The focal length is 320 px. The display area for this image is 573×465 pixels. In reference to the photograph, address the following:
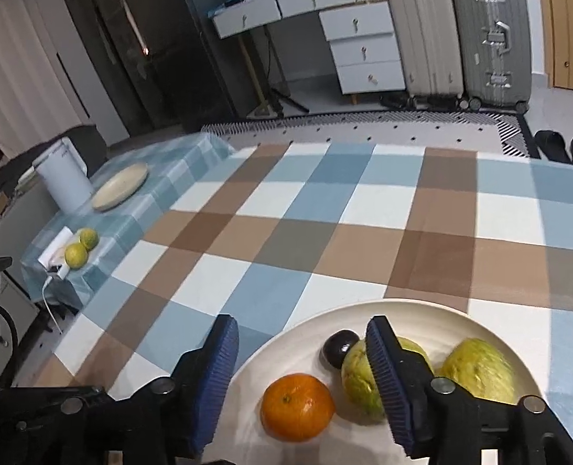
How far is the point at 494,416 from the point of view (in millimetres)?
61

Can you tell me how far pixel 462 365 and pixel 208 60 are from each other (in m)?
2.18

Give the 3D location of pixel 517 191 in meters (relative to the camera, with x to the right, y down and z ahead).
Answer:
(0.238, -0.046, 0.270)

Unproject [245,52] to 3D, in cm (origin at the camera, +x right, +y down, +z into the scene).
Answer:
(-28.7, -122.3, 192.5)

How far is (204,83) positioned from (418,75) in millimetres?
1389

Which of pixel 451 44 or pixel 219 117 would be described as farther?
pixel 219 117

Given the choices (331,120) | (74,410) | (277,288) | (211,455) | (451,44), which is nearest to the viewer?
(74,410)

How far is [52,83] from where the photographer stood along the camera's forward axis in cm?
246.4

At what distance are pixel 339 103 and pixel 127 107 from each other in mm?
2002

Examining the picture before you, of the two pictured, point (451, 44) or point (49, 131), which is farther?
point (49, 131)

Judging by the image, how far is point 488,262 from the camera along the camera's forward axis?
0.23 m

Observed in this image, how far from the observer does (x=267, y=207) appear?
383mm

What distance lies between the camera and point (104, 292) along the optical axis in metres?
0.36

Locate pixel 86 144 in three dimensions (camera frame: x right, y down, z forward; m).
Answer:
(-1.093, -0.486, 1.462)

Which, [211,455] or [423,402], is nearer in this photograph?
[423,402]

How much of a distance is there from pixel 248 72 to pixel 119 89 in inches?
53.59

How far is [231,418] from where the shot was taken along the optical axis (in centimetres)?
18.5

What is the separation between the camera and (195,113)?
89.73 inches

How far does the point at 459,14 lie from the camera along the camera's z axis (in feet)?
3.60

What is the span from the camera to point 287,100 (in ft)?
6.91

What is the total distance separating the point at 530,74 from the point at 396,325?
1671mm

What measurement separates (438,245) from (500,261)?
5.8 cm

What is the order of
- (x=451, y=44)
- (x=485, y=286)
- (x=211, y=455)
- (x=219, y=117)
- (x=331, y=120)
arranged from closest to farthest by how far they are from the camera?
(x=211, y=455), (x=485, y=286), (x=451, y=44), (x=331, y=120), (x=219, y=117)
